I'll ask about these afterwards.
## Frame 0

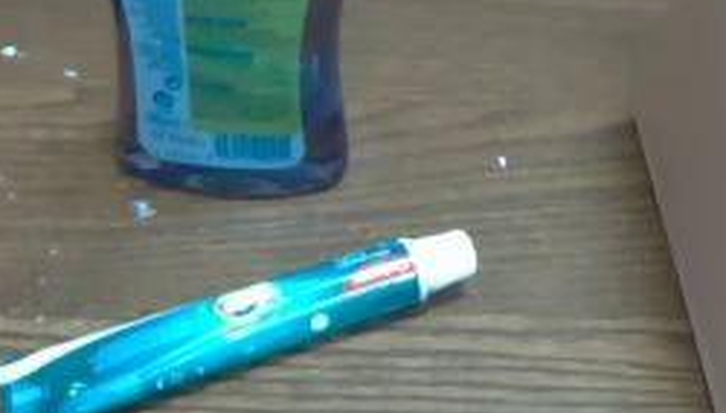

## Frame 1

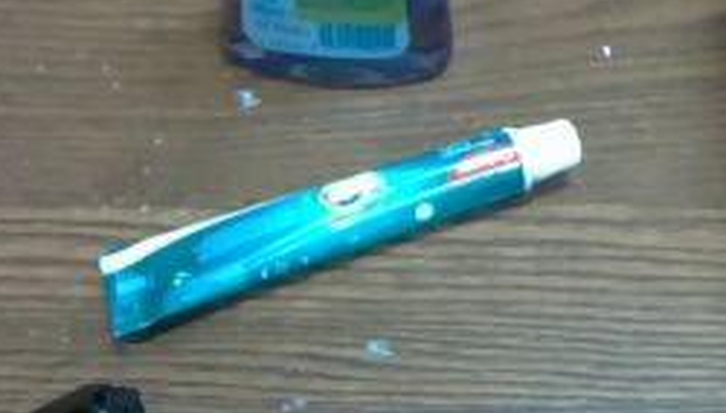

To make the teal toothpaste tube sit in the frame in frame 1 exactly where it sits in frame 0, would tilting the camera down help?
no
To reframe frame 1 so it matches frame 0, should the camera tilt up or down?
up
